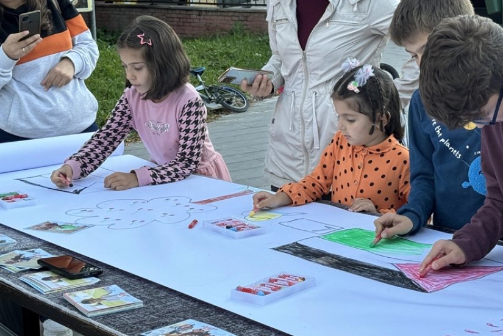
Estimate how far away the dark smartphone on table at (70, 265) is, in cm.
188.0
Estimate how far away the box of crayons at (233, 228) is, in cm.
219.7
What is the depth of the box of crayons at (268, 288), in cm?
167.2
